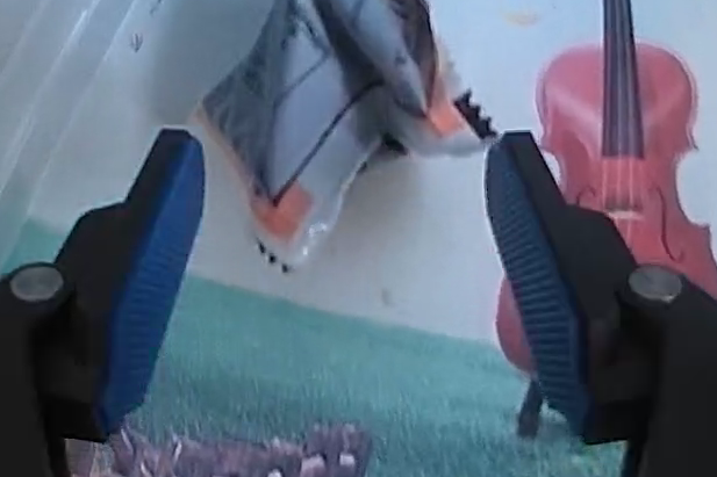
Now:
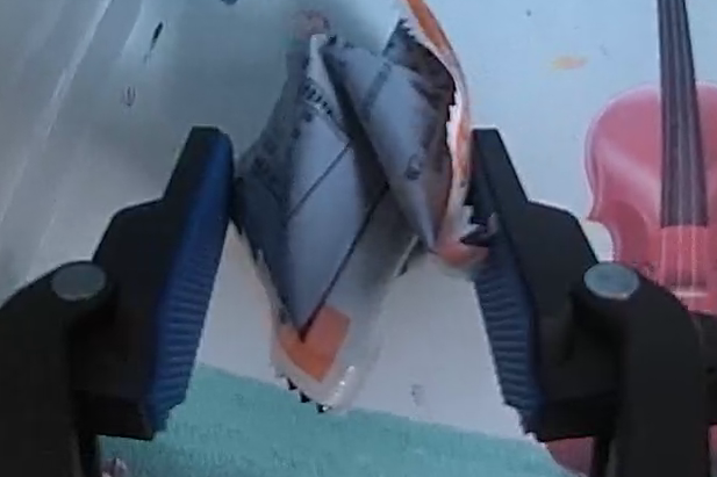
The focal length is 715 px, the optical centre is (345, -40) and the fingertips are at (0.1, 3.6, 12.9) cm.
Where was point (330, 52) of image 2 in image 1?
out of view
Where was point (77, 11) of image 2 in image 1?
out of view
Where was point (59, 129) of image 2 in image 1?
[74, 66]
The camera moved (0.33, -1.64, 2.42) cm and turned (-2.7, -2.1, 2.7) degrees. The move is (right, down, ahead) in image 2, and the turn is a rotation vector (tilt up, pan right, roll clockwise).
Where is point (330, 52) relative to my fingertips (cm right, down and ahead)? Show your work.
Match in image 1: out of view, so can't triangulate
Estimated depth ≈ 11.1 cm
Right of the camera = (x - centre x) * depth / focal length = (330 - 345) * 11.1 / 715 = -0.2 cm
Down from the camera = (y - centre y) * depth / focal length = (52 - (-40)) * 11.1 / 715 = 1.4 cm
From the fingertips = (right, down, depth) - fingertips = (-0.2, 1.4, 11.1) - (0.1, 3.6, 12.9) = (-0.3, -2.2, -1.8) cm
Would closing now pinch that exact spot? no
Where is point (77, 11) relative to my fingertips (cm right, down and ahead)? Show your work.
Match in image 1: out of view, so can't triangulate
Estimated depth ≈ 14.8 cm
Right of the camera ≈ -5.9 cm
Down from the camera ≈ 1.1 cm
From the fingertips = (right, down, depth) - fingertips = (-5.9, 1.1, 14.8) - (0.1, 3.6, 12.9) = (-6.0, -2.5, 1.9) cm
Would closing now pinch that exact spot? no
